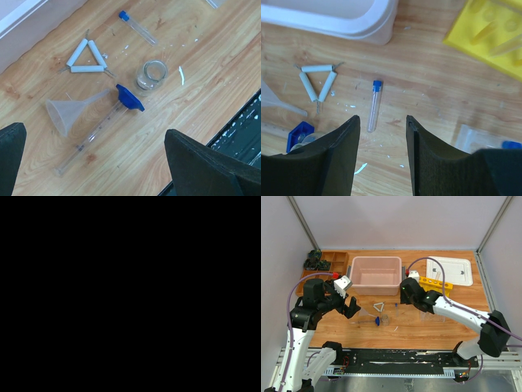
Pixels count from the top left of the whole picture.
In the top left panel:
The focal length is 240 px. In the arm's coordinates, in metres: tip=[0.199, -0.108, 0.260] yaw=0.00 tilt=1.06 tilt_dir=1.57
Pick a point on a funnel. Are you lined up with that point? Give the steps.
Funnel: at (63, 113)
Where the gripper would land if it went straight down: (92, 141)
Error right in the image ≈ -0.045 m
Error up in the image ≈ 0.039 m
Image right, in the arm's axes = (cos(yaw), sin(yaw)) = (cos(0.00), sin(0.00)) = (1.000, 0.000)
Image up, in the arm's axes = (-sin(yaw), cos(yaw)) = (0.000, 1.000)
Move = error right × image right + error up × image up = -0.045 × (1.000, 0.000) + 0.039 × (0.000, 1.000) = (-0.045, 0.039) m
Goal = tip + move = (0.199, -0.108) + (-0.045, 0.039) = (0.154, -0.069) m
Length of the move = √((-0.045)² + 0.039²) = 0.060 m
Lined up (within 0.02 m)? 0.060 ≥ 0.02, so no
